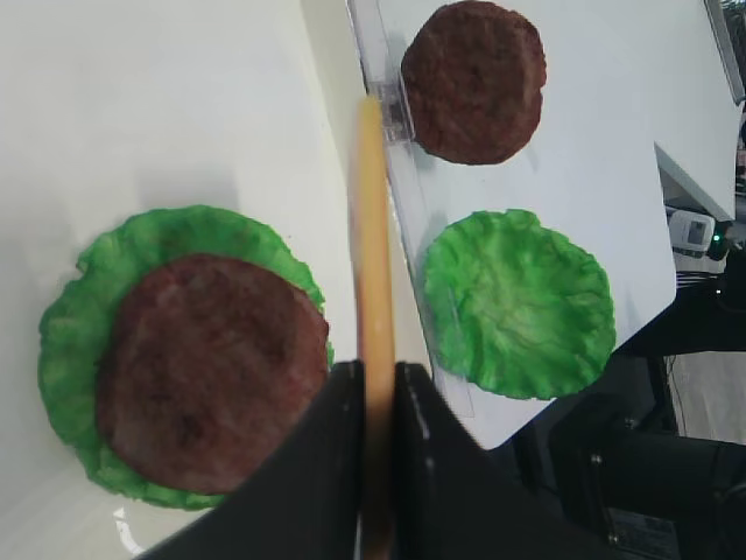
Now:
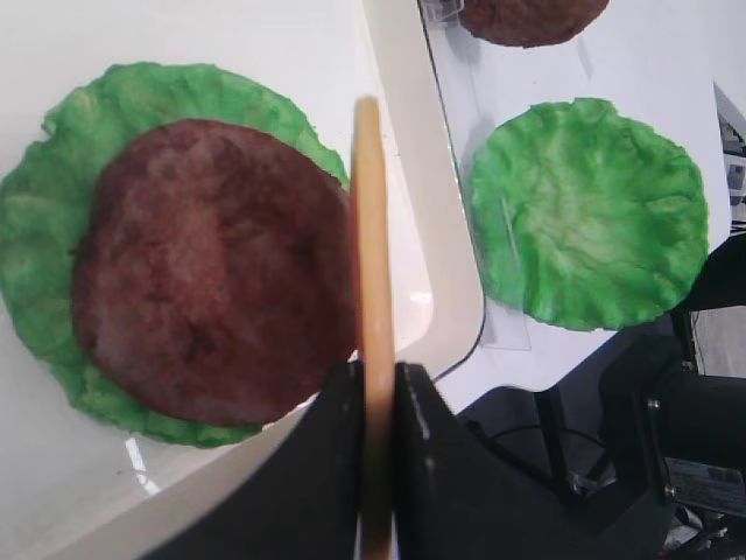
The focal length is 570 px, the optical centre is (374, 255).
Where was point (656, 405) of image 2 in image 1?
[599, 460]
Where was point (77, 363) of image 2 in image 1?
[95, 446]
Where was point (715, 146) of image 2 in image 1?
[659, 219]
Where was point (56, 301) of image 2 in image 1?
[82, 397]
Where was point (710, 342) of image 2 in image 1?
[687, 385]
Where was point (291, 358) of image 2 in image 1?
[263, 439]
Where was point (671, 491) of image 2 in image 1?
[614, 539]
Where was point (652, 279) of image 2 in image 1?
[573, 359]
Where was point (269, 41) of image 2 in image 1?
[254, 171]
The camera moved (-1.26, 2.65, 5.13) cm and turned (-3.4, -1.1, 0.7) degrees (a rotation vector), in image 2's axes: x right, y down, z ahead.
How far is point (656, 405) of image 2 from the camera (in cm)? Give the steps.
Same point in image 1: (599, 460)
Lens distortion: small
With the camera's turn undone = (599, 460) rotated by (3.4, 1.1, -0.7) degrees = (610, 421)
Disparity in x = 610 - 656 = -46 px
Pixels from centre = 610 - 374 = 236 px
Depth = (focal length * move right - pixels from centre * move ahead) / disparity = (570 * (-1.26) - 236 * 5.13) / (-46) = (-718.2 - 1210.68) / (-46) = -1928.88 / (-46) = 41.9 cm
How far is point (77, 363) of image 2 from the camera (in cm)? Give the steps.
Same point in image 1: (95, 446)
Lens distortion: small
With the camera's turn undone = (95, 446) rotated by (3.4, 1.1, -0.7) degrees = (115, 411)
Disparity in y = 411 - 363 = 48 px
Pixels from centre = 411 - 255 = 156 px
Depth = (focal length * move down - pixels from centre * move ahead) / disparity = (570 * 2.65 - 156 * 5.13) / 48 = (1510.5 - 800.28) / 48 = 710.22 / 48 = 14.8 cm
